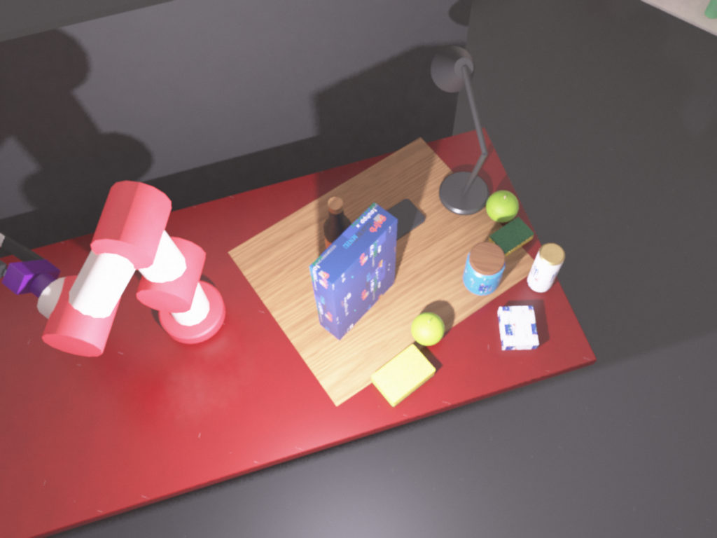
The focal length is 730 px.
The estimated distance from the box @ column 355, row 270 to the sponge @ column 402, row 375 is 0.9 ft.
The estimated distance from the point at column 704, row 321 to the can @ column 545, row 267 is 3.3 ft.
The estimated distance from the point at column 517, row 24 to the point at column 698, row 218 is 3.3 ft.
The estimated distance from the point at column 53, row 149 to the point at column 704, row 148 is 6.7 ft.
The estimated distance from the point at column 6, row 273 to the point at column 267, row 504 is 3.3 ft.
